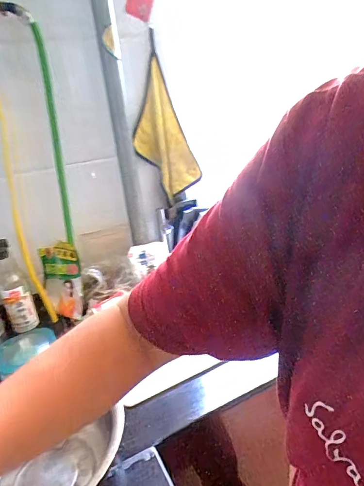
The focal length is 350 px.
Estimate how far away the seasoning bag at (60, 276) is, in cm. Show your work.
Edge pixels: (58, 242), (72, 319)
Actual size ≈ 21.7 cm
Size in the image = √((72 - 58)² + (319 - 242)²) = 78 px
Depth = focal length · actual size / size in the image = 350 · 21.7 / 78 = 97.4 cm
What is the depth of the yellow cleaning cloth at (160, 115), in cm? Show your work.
Edge pixels: (149, 28), (200, 179)
Actual size ≈ 44.6 cm
Size in the image = √((200 - 149)² + (179 - 28)²) = 159 px
Depth = focal length · actual size / size in the image = 350 · 44.6 / 159 = 98.2 cm
